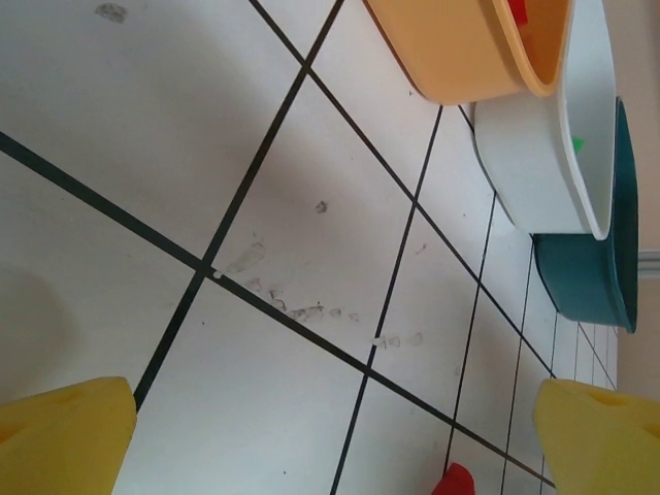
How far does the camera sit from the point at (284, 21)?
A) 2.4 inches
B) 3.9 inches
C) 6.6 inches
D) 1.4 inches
C)
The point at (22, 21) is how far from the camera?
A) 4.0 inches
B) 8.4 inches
A)
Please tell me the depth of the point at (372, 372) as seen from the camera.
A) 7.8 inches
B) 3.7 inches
A)
